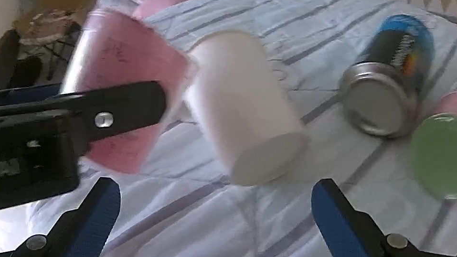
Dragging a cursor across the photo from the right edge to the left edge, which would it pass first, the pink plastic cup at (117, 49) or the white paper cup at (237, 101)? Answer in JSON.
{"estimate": "the white paper cup"}
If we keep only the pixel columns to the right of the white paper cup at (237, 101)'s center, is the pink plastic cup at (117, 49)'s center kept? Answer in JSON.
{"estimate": "no"}
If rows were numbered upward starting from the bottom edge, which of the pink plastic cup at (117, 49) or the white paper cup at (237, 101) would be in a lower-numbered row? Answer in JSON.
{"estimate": "the white paper cup"}
